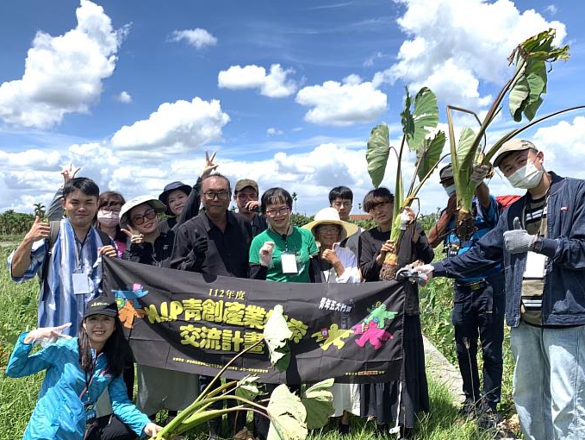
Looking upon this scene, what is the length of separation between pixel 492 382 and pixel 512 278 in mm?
1369

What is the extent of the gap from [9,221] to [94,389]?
36.8 meters

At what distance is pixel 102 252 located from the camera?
11.9ft

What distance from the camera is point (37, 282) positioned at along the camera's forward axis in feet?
29.7

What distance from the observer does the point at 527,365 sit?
3.00 meters

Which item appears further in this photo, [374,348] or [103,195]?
[103,195]

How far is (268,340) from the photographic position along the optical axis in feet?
10.4

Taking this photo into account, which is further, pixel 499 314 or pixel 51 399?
pixel 499 314

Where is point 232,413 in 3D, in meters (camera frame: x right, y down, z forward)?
(-0.52, 1.69, 3.97)

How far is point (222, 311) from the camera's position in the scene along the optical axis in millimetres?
3563

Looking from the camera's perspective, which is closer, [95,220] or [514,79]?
[514,79]

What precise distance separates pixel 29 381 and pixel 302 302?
2.83 metres

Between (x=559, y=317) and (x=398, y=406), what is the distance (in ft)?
5.02

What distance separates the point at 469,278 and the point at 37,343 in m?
3.27

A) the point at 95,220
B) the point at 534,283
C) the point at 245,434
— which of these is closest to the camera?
the point at 534,283

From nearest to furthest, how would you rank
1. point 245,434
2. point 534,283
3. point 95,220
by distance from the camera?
point 534,283, point 245,434, point 95,220

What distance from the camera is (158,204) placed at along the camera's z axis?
437 centimetres

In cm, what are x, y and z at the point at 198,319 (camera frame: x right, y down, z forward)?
(-73, 78, 359)

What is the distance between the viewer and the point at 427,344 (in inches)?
245

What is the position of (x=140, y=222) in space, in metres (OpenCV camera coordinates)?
(-1.38, 0.02, 4.19)

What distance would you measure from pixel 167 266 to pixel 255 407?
1.45 meters

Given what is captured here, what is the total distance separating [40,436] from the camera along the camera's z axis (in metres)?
2.85

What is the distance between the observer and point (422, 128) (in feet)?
12.3
